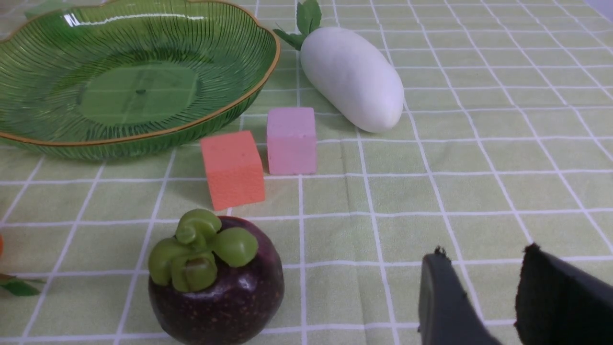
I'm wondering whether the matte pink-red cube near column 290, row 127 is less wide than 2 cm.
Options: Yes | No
No
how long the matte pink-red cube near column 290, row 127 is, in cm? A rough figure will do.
5 cm
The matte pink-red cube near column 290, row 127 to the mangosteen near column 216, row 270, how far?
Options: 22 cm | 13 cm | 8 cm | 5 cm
13 cm
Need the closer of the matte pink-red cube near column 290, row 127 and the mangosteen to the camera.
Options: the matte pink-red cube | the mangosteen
the mangosteen
